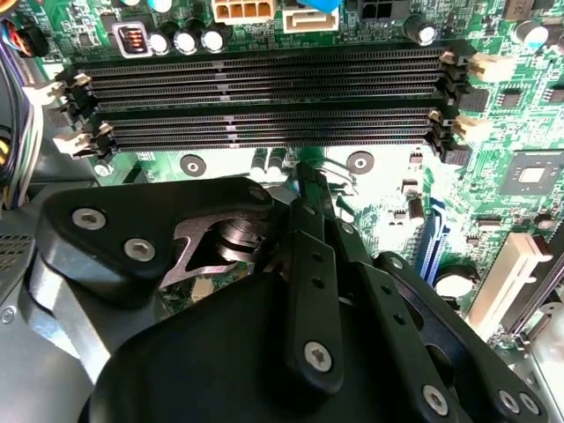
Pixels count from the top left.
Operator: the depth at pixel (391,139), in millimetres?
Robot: Its depth is about 135 millimetres.
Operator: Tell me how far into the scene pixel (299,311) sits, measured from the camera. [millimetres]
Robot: The camera is 72 millimetres from pixel (299,311).
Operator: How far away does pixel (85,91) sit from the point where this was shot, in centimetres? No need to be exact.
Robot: Close to 13 centimetres.
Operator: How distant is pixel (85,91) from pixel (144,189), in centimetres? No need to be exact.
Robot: 7 centimetres or so.
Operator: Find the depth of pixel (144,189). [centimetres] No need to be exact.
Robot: 9 centimetres, roughly.
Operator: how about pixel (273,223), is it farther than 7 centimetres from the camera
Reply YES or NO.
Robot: YES
